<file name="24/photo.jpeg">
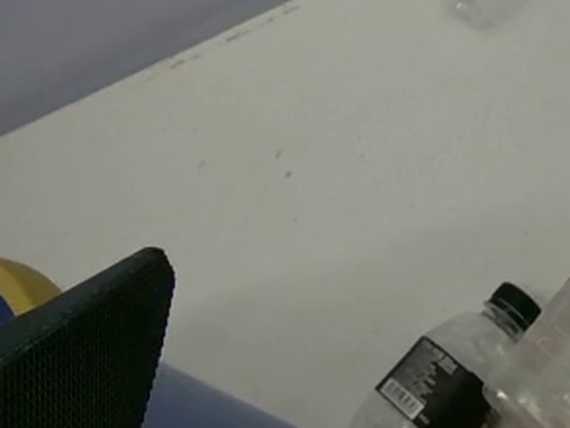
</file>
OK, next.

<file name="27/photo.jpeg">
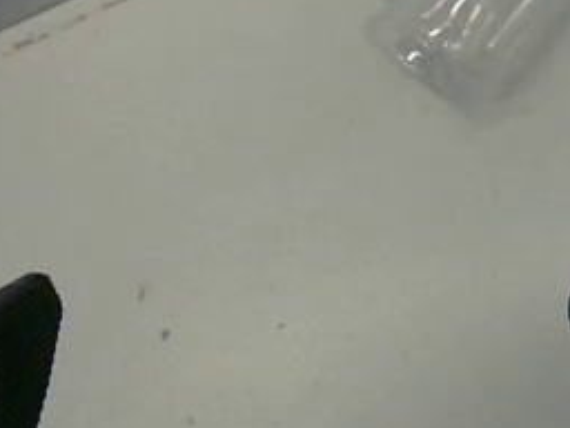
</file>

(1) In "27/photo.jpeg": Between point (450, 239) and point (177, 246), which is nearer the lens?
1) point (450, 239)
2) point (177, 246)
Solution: 1
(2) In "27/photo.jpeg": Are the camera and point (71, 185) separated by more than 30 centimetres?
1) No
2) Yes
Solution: 2
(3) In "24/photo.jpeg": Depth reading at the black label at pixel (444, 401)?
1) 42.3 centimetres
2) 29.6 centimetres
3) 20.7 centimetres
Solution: 1
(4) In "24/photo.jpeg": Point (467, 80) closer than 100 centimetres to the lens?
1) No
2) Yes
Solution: 2
